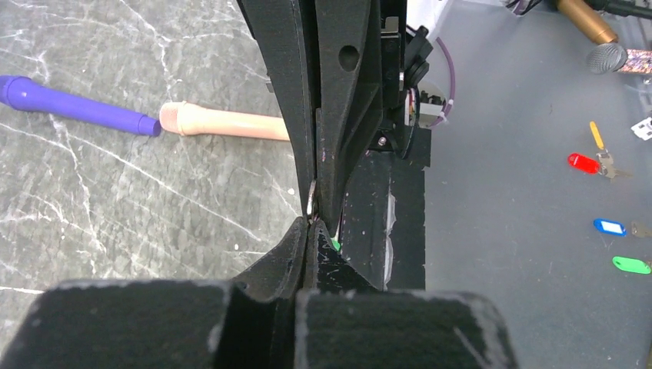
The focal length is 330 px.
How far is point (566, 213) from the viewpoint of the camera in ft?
1.597

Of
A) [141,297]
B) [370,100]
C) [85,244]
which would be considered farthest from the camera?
[85,244]

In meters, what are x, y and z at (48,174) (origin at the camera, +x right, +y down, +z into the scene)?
(-0.388, -0.018, 0.461)

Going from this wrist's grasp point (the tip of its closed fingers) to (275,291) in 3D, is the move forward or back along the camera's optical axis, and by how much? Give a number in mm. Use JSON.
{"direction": "back", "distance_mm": 77}

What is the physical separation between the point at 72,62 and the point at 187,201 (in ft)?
1.041

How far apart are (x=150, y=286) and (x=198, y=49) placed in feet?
1.986

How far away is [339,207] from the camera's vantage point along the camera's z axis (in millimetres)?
162

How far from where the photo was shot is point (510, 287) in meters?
0.443

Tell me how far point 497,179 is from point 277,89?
1.499 ft

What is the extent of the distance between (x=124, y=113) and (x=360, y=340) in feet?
1.769

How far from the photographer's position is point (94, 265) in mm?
421

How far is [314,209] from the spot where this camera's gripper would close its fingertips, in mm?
7

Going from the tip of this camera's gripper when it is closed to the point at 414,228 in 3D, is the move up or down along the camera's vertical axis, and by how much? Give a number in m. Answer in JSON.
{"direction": "down", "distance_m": 0.041}

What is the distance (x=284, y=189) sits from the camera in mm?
475

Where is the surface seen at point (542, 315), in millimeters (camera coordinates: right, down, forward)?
(286, 170, 432)

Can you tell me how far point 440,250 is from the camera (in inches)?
17.85

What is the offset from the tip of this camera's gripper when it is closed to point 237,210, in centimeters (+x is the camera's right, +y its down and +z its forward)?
(-11.5, 1.5, 31.0)

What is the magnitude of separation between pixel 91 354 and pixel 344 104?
12.0 cm

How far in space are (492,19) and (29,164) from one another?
80.3cm

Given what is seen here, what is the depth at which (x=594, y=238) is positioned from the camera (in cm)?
47.6

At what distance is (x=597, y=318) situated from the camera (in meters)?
0.435

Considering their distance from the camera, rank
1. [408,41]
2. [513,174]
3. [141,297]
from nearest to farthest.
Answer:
1. [141,297]
2. [408,41]
3. [513,174]

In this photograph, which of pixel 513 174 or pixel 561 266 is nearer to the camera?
pixel 561 266

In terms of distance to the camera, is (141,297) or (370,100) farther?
(370,100)

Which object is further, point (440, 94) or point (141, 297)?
point (440, 94)

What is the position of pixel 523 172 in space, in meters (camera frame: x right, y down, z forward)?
(0.305, -0.021, 0.506)

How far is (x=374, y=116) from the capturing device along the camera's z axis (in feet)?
0.589
